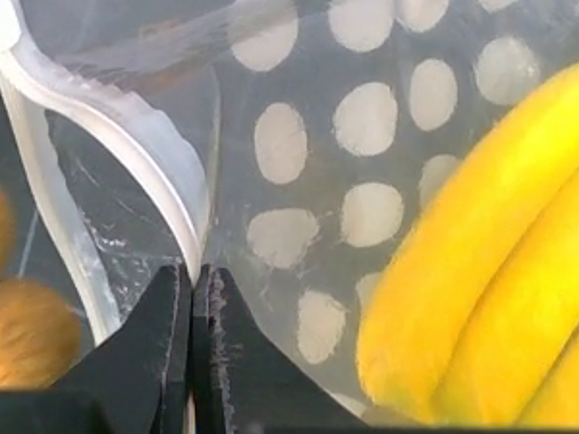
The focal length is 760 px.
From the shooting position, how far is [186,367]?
3.75 inches

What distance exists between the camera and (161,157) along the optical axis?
0.478 ft

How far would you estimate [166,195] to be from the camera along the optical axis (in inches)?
5.45

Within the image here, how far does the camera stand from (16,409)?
0.110 ft

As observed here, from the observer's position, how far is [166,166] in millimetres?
143

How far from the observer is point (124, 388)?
8.2 centimetres

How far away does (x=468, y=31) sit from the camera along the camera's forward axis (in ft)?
1.090

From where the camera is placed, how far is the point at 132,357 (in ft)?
0.304

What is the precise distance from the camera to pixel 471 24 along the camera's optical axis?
33.3 centimetres

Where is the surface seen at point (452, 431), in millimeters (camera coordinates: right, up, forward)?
(7, -10, 35)
